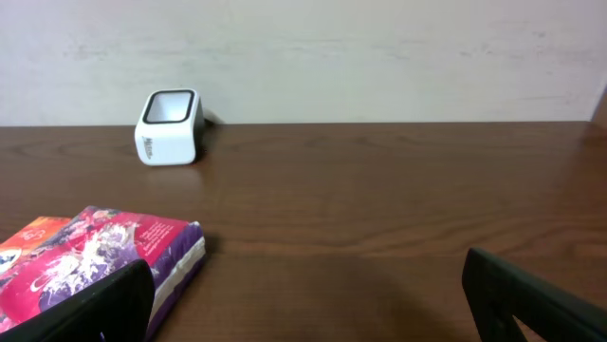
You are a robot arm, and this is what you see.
Operator: How far is it from the fingertips to the white barcode scanner near column 172, row 120? (in millimeters) A rough figure will do.
Robot: 441
